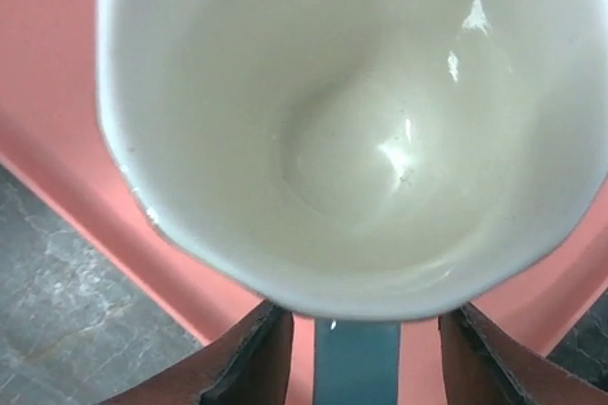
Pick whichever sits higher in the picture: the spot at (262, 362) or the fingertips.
the fingertips
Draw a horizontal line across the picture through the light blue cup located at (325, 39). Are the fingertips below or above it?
below
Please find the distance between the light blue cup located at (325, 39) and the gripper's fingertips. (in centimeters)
6.7
